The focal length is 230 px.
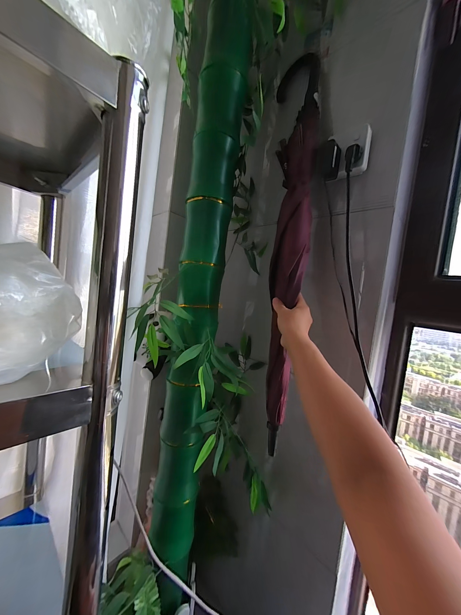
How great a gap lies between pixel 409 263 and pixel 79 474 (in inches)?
29.07

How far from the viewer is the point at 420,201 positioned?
54.4cm

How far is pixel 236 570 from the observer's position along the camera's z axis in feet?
2.489

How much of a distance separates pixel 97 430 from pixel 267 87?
3.234 ft

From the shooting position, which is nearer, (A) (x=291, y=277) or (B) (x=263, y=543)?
(A) (x=291, y=277)

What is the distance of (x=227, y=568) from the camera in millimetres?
770

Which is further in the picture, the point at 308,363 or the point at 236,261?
the point at 236,261

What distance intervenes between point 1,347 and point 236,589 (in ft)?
3.501

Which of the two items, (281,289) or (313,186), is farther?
(313,186)

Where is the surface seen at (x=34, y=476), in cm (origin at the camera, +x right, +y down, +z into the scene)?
(-41.9, 36.0, 48.2)

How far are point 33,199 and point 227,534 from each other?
3.327 ft

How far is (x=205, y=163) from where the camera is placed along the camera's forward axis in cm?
54.3

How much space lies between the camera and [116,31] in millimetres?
210

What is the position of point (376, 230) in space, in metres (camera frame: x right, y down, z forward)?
(0.327, -0.173, 0.504)

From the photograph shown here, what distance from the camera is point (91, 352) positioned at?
0.227 meters

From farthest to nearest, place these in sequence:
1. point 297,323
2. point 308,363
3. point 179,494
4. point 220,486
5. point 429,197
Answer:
point 220,486 → point 179,494 → point 429,197 → point 297,323 → point 308,363

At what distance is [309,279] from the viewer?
69.3cm

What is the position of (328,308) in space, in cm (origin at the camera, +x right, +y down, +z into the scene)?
(29.0, 0.2, 66.8)

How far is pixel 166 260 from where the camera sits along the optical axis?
26.19 inches

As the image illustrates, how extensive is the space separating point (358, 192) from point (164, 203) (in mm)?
565

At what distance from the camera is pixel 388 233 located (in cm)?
46.6

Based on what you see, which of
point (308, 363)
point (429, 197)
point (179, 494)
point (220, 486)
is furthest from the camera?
point (220, 486)

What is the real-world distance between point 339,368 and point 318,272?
29.0 centimetres
